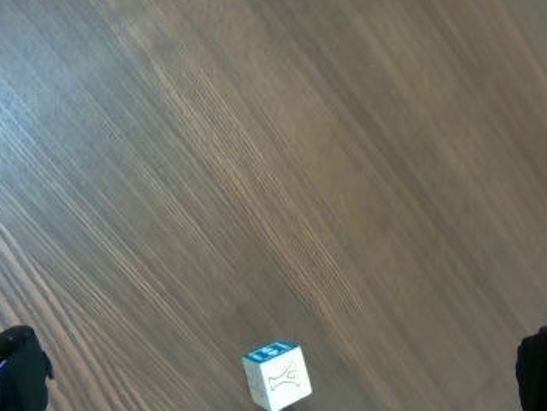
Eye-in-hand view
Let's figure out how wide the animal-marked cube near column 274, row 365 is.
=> 3.6 cm
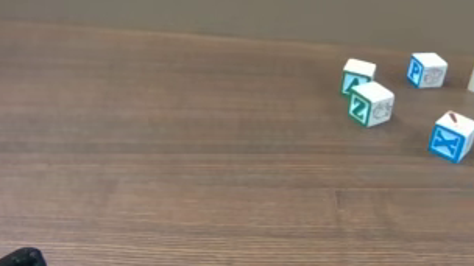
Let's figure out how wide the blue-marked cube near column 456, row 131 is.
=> 3.7 cm
